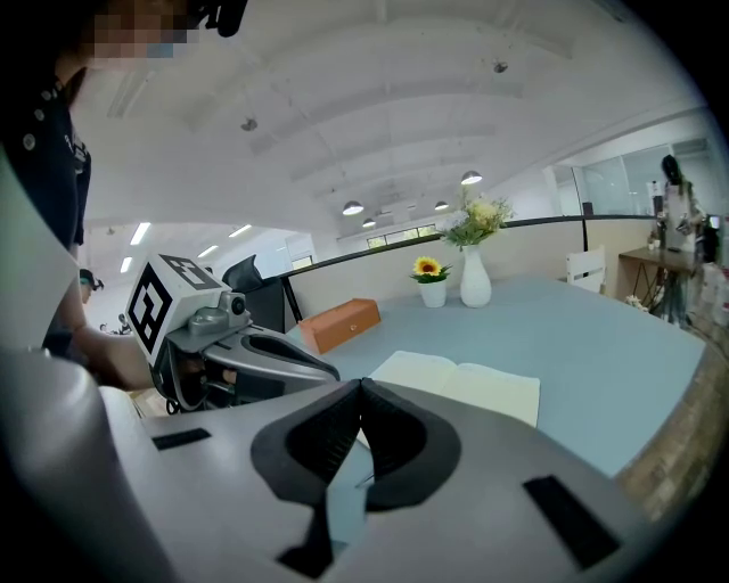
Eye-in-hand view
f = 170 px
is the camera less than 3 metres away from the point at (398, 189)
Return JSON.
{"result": false}

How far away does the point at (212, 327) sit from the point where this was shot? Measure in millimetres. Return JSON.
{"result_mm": 117}

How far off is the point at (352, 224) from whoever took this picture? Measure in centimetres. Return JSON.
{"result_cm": 541.9}

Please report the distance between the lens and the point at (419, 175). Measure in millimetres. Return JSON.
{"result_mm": 4102}

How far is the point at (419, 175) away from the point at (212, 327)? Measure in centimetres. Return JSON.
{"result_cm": 548.1}

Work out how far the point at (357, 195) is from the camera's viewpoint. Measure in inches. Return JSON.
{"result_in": 175.7}

